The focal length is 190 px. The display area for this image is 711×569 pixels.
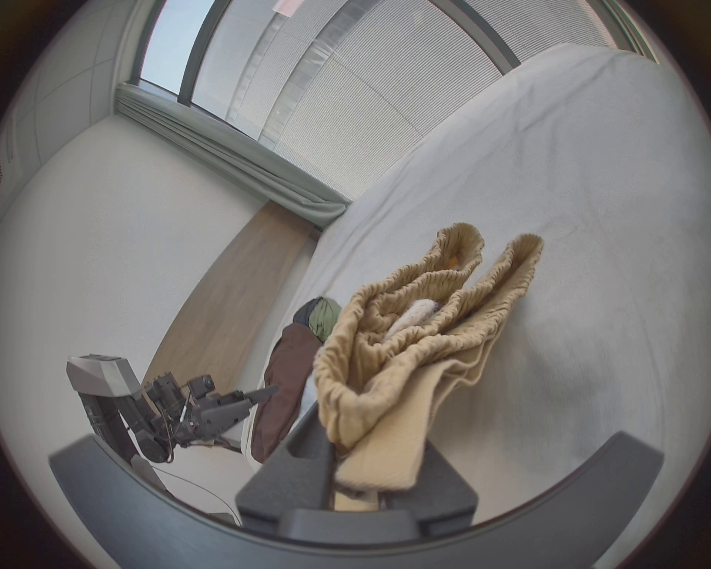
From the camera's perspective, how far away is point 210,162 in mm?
1009

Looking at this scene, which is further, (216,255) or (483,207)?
(216,255)

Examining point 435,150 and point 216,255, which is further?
point 216,255

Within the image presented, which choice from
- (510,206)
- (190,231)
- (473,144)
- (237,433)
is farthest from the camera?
(190,231)

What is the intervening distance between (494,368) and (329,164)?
4.438ft

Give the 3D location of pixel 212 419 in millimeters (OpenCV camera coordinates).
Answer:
(-191, 179, 187)

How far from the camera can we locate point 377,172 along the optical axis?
1.114 meters

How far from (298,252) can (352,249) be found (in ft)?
2.323

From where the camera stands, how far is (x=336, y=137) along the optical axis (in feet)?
3.266

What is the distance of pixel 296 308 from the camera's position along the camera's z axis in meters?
0.858

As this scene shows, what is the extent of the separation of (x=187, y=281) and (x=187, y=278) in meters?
0.017

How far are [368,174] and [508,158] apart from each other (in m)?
1.010

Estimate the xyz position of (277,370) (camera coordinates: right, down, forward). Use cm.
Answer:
(-21.9, 24.1, 49.6)

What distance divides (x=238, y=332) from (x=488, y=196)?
1.059 meters

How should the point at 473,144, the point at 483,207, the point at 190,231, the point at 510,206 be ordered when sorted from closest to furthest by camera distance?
the point at 510,206 → the point at 483,207 → the point at 473,144 → the point at 190,231

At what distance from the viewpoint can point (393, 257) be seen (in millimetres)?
440

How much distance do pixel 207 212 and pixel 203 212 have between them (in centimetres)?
2.9

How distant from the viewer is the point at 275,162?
1048 mm

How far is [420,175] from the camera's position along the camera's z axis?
1.870 ft

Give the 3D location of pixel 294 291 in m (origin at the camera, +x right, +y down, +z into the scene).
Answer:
(-0.376, 0.039, 1.172)

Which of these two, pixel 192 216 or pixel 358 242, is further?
pixel 192 216

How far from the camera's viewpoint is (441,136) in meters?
0.618

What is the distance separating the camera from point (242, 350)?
0.820m
